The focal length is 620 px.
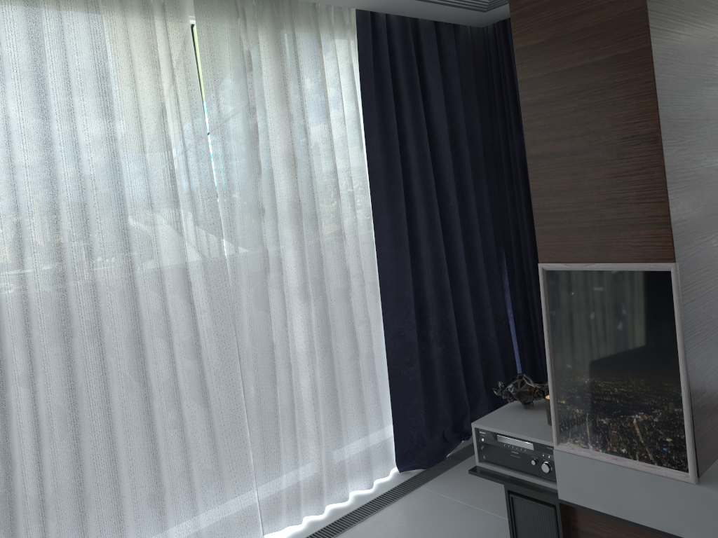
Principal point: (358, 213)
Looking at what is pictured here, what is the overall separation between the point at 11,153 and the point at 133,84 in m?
0.55

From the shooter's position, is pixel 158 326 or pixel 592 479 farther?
pixel 158 326

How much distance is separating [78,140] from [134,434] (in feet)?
3.92

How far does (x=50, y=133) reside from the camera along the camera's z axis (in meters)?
2.31

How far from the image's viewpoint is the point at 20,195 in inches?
89.6

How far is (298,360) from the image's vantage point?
3.06 m

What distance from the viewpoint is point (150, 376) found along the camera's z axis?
2.52m

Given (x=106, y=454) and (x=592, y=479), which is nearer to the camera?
(x=592, y=479)

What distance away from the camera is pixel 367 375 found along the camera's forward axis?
334 cm

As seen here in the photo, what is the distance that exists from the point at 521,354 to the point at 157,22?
3.04 m

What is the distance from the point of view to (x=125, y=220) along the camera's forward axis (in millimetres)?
2468

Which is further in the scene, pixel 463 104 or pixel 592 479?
pixel 463 104

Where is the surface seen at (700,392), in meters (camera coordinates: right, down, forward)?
(1.13, 0.59, 2.04)

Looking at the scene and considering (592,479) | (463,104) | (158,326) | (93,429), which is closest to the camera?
(592,479)

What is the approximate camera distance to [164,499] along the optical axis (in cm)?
252

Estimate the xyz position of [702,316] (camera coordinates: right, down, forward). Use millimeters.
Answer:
(1164, 347, 2096)

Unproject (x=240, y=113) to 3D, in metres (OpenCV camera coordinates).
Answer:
(-0.56, -0.47, 2.90)

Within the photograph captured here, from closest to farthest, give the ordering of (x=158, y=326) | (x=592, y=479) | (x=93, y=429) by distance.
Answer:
(x=592, y=479)
(x=93, y=429)
(x=158, y=326)

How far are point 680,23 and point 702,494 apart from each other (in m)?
1.55

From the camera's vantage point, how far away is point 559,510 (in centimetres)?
234

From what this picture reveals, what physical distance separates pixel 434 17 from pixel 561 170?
180 centimetres

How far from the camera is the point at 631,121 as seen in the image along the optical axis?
2.03 metres

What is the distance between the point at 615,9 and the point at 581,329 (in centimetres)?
111
